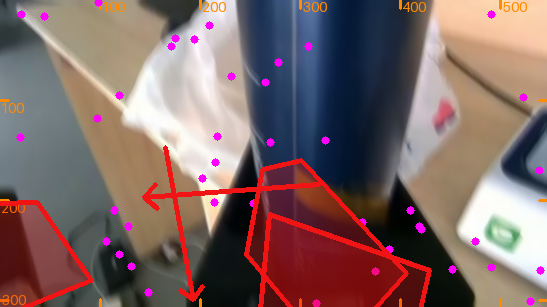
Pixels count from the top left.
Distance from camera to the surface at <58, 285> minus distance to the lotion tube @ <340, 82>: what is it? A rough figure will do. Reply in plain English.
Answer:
The depth of the surface at <58, 285> exceeds that of the lotion tube @ <340, 82> by 1221 millimeters.
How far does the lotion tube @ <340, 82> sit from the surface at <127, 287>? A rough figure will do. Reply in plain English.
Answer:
Between the surface at <127, 287> and the lotion tube @ <340, 82>, the distance is 1438 millimeters.
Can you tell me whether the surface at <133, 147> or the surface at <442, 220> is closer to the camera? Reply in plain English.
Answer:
Weighing the surface at <133, 147> against the surface at <442, 220> for camera distance, the nearer is the surface at <442, 220>.
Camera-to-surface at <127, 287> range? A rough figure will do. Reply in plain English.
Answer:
The camera sees the surface at <127, 287> at a depth of 1283 millimeters.
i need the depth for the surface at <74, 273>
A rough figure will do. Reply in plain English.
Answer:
The surface at <74, 273> sits 1296 millimeters from the camera.
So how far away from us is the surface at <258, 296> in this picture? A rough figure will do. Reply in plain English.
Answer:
In camera coordinates, the surface at <258, 296> has a depth of 66 millimeters.
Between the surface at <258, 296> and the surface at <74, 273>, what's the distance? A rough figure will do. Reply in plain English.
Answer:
Measured in 3D, the distance from the surface at <258, 296> to the surface at <74, 273> is 1491 millimeters.
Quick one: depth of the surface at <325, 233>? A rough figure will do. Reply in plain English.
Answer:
Measured from the camera, the surface at <325, 233> is 65 millimeters away.
